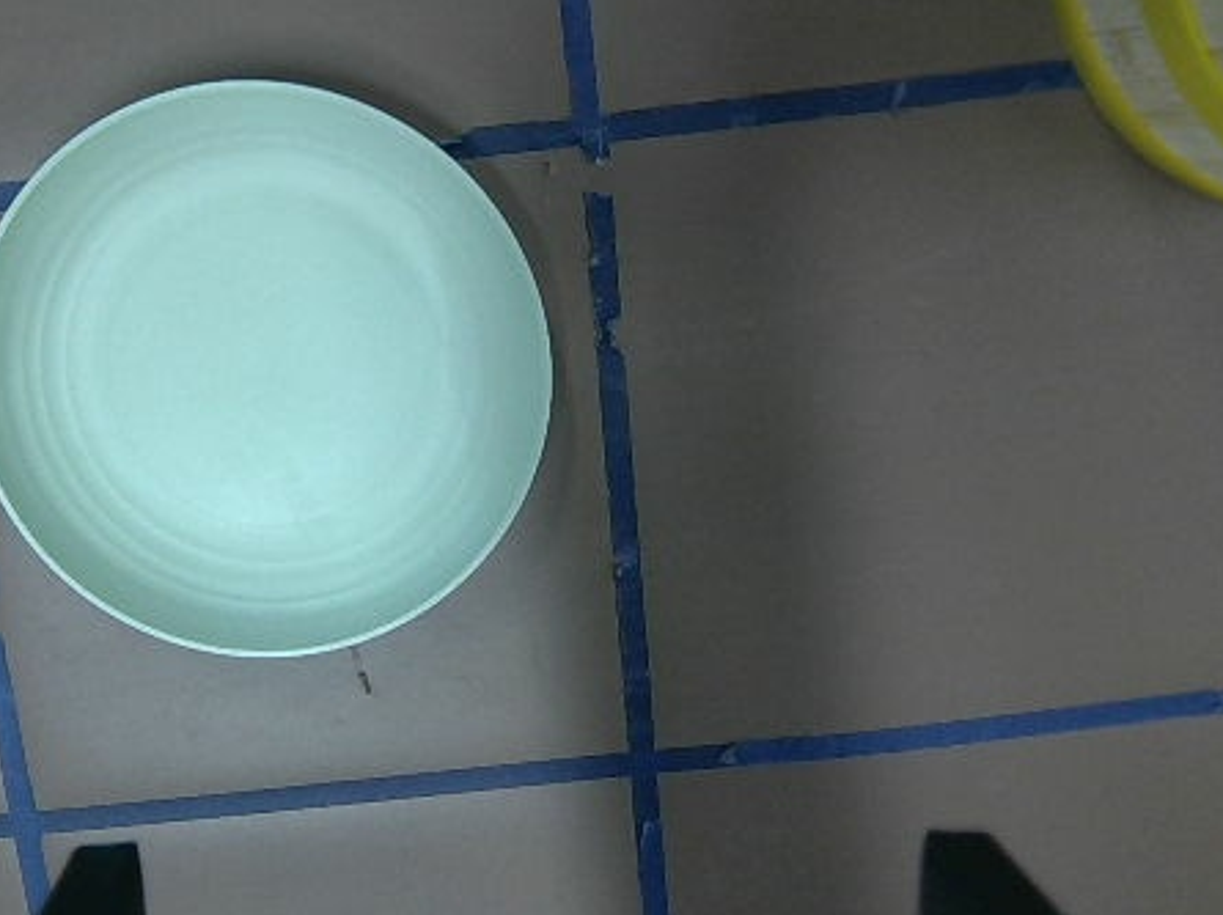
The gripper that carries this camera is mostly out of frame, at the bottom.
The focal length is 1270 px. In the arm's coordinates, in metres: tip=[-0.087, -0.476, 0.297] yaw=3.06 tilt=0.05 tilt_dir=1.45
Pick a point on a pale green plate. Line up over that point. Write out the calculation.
Pale green plate: at (262, 358)
Going straight down, the gripper lands at: (467, 440)
Offset right in the picture ≈ -0.073 m
Offset up in the picture ≈ 0.030 m
Picture right, in the arm's axes = (cos(yaw), sin(yaw)) = (cos(3.06), sin(3.06)) = (-0.997, 0.082)
Picture up, in the arm's axes = (-sin(yaw), cos(yaw)) = (-0.082, -0.997)
Move = offset right × picture right + offset up × picture up = -0.073 × (-0.997, 0.082) + 0.030 × (-0.082, -0.997) = (0.070, -0.036) m
Target = tip + move = (-0.087, -0.476) + (0.070, -0.036) = (-0.017, -0.512) m
Length of the move = √(0.070² + (-0.036)²) = 0.079 m
Lined up before the move (within 0.02 m)? 0.079 ≥ 0.02, so no
